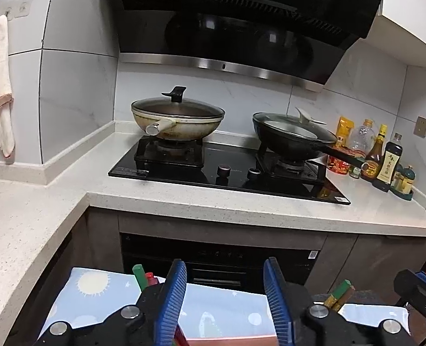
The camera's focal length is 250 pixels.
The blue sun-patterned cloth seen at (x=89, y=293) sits 358 mm from the camera.
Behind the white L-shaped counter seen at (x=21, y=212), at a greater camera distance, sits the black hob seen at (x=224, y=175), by 299 mm.
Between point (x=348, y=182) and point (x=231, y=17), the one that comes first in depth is point (x=231, y=17).
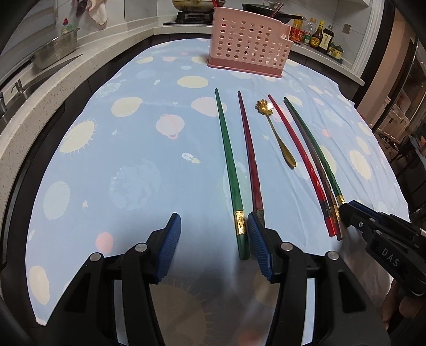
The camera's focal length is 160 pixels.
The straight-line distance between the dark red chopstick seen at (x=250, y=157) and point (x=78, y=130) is 237 mm.
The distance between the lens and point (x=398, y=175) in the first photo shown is 926 mm.
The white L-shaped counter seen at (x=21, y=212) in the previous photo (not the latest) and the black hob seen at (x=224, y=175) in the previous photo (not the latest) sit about 561 mm from each other.
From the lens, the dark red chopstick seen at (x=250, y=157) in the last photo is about 167 mm away.
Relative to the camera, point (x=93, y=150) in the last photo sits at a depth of 153 mm.
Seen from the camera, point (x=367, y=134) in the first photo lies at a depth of 1050 mm.
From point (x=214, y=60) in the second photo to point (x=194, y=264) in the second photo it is 363 mm.
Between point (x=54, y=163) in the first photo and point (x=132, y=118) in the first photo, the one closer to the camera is point (x=54, y=163) in the first photo.
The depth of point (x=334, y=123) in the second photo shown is 247 mm.
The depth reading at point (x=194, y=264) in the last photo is 106 mm.
